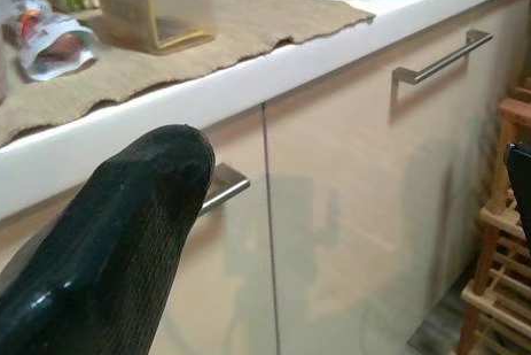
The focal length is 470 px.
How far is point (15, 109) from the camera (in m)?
0.253
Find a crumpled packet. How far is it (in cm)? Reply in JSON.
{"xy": [48, 37], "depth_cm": 28.2}
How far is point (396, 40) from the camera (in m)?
0.459
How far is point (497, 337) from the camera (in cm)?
84.0
